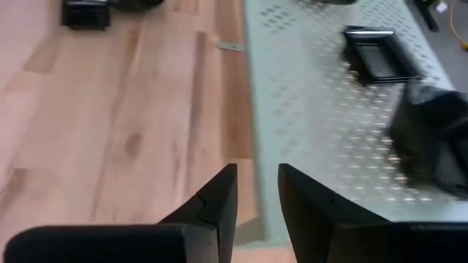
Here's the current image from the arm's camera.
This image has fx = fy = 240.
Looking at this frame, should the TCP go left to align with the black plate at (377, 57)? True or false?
false

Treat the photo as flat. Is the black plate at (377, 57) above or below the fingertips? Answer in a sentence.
The black plate at (377, 57) appears above the fingertips in the photo.

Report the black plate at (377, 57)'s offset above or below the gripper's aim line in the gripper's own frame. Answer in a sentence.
Jog 44 millimeters up.

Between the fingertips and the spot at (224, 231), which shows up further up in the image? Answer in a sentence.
In the image, the fingertips appear further up.

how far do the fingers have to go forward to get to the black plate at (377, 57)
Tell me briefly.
Looks like 131 millimeters.

